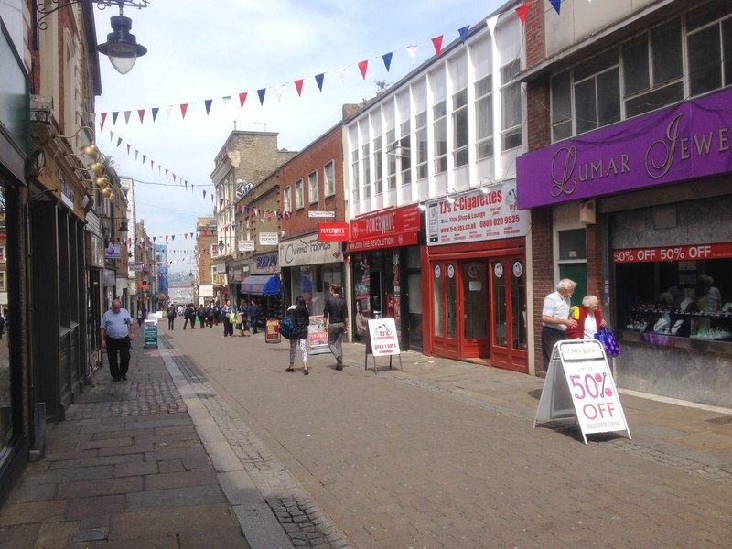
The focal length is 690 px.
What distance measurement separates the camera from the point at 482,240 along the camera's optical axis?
14148 mm

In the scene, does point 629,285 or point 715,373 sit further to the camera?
point 629,285

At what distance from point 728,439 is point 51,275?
837 cm

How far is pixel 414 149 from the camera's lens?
680 inches

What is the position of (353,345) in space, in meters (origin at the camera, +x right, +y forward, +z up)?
(-0.38, 21.34, -2.21)

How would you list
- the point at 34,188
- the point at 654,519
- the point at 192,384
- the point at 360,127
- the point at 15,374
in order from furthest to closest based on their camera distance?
1. the point at 360,127
2. the point at 192,384
3. the point at 34,188
4. the point at 15,374
5. the point at 654,519

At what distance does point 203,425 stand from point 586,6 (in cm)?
836

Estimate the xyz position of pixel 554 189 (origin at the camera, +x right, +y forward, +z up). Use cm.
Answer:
(314, 1145, 141)

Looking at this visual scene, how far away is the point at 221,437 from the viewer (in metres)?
8.09

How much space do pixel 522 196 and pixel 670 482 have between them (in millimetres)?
7211

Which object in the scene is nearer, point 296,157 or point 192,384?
point 192,384

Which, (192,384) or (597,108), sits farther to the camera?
(192,384)

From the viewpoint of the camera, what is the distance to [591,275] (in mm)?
10844

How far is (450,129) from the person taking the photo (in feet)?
50.6

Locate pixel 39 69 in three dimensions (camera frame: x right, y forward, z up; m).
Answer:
(-4.09, 8.59, 2.56)

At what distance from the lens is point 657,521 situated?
4.89m

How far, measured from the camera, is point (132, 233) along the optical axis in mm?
63969

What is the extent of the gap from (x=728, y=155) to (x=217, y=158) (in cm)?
4667

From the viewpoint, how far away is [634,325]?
10.4 metres

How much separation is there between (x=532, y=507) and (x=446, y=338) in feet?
35.3

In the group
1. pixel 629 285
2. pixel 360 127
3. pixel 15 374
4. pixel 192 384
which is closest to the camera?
pixel 15 374

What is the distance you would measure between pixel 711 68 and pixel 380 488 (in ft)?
22.2

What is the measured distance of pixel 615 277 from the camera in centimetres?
1066
